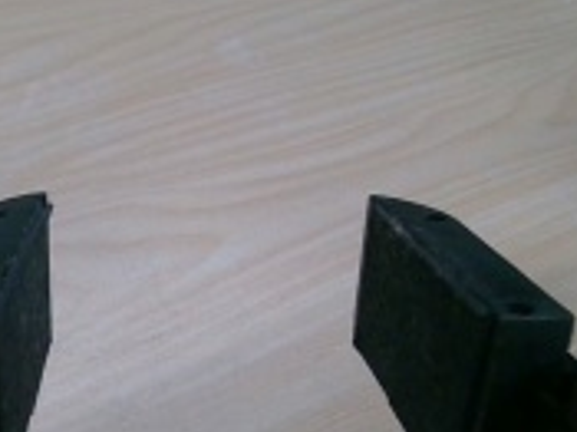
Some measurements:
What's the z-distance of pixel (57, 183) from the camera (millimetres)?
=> About 271 mm.
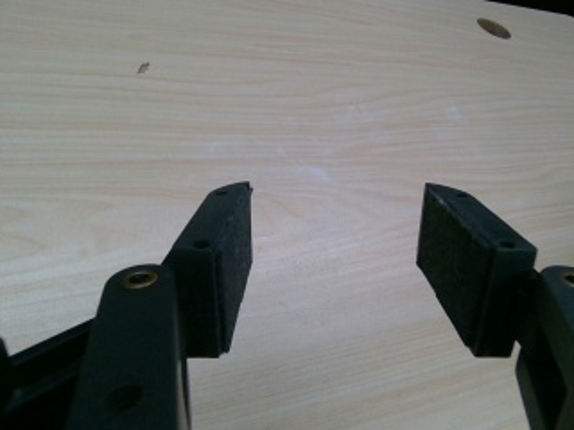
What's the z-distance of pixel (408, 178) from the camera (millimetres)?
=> About 280 mm.
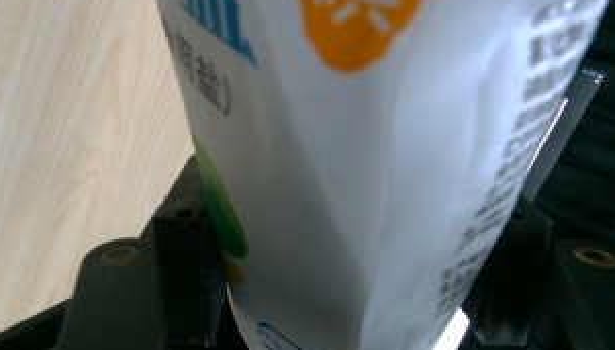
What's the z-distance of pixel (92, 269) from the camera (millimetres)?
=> About 66 mm.
